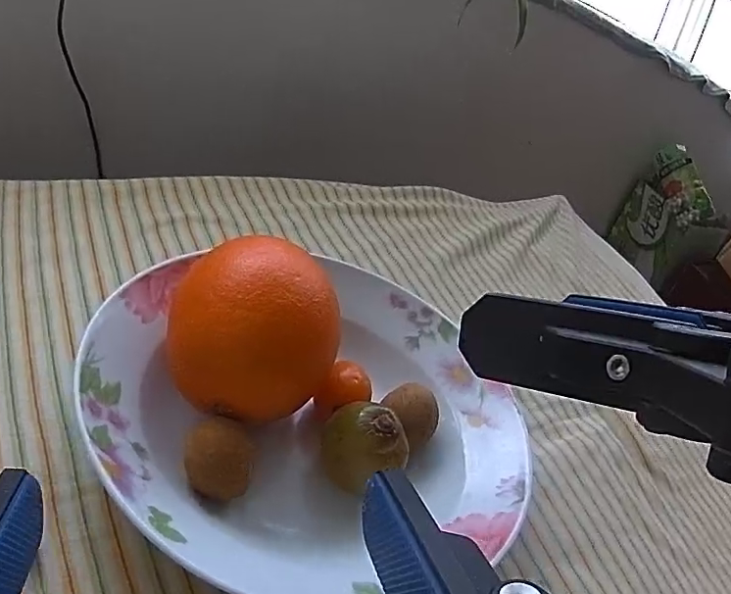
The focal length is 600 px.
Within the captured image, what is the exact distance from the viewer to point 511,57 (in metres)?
0.613

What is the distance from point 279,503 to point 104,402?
0.235 feet

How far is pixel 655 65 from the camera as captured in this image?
2.371 ft

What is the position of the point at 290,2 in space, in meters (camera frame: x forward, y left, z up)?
(0.465, 0.051, 0.249)

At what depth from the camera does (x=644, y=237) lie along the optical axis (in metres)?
0.861

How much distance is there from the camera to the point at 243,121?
0.517m

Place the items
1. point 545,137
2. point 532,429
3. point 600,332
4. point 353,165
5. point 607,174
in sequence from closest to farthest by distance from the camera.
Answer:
point 600,332
point 532,429
point 353,165
point 545,137
point 607,174

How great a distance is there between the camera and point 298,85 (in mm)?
519

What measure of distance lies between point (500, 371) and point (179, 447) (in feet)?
0.409

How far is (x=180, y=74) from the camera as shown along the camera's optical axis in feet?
1.505

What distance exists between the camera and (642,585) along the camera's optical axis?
0.240m

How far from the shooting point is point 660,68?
73.2 cm

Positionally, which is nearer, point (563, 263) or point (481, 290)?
point (481, 290)

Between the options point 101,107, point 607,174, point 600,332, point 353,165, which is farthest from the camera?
point 607,174

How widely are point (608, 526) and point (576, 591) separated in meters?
0.046

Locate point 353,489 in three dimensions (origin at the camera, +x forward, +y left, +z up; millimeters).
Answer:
(214, 3, -70)

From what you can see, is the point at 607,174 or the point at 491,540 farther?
the point at 607,174

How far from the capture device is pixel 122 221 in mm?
310

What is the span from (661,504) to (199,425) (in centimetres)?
25.2

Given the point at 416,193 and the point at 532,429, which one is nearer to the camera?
the point at 532,429

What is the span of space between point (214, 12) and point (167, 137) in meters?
0.120

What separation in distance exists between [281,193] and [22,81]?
0.226 m

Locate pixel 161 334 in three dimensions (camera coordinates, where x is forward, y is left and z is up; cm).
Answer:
(22.8, 8.0, -1.5)
